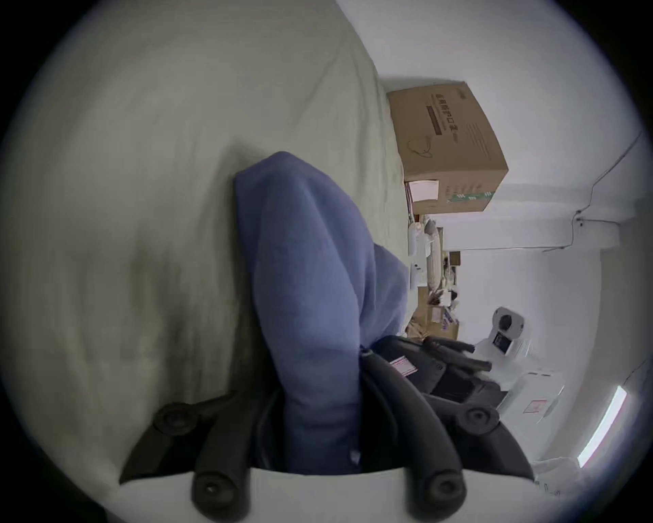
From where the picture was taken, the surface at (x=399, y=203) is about 50 centimeters away.
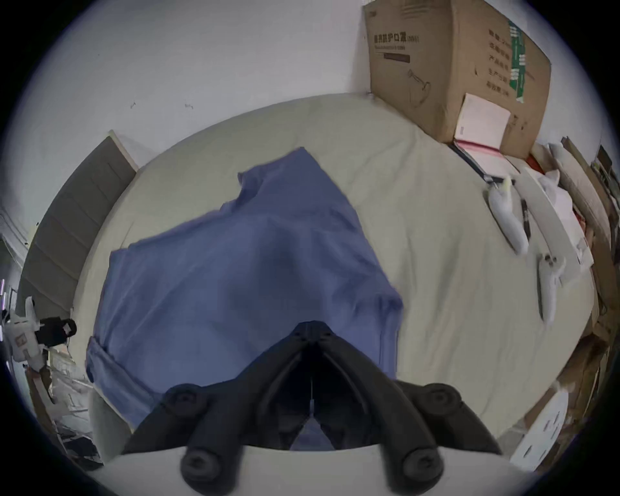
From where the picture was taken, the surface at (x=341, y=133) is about 40 centimeters away.
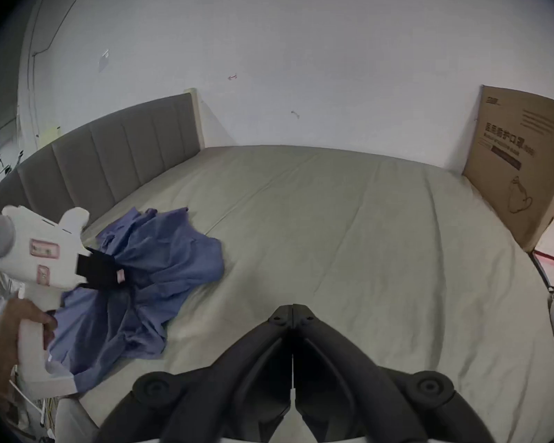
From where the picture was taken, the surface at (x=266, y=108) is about 90 centimeters away.
